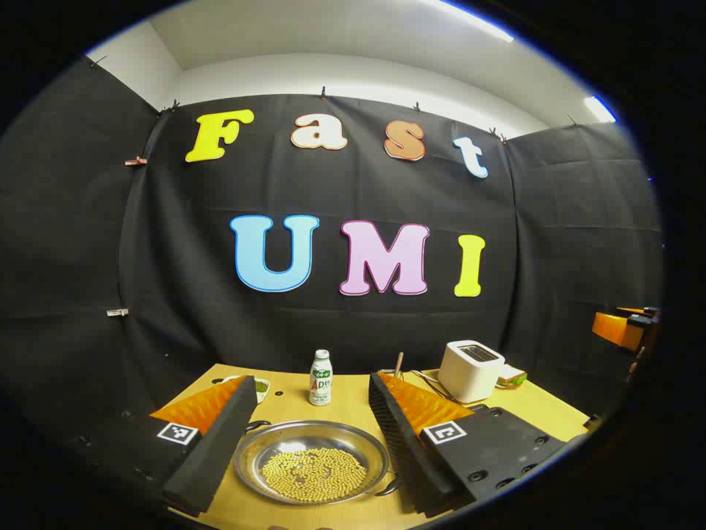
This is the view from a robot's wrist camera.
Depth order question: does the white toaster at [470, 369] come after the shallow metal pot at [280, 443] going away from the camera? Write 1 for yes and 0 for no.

1

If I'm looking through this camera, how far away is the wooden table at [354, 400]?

0.613 meters

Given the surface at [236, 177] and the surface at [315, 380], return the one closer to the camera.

the surface at [315, 380]

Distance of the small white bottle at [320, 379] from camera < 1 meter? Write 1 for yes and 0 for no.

1

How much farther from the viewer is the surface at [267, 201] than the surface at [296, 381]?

0.137 meters

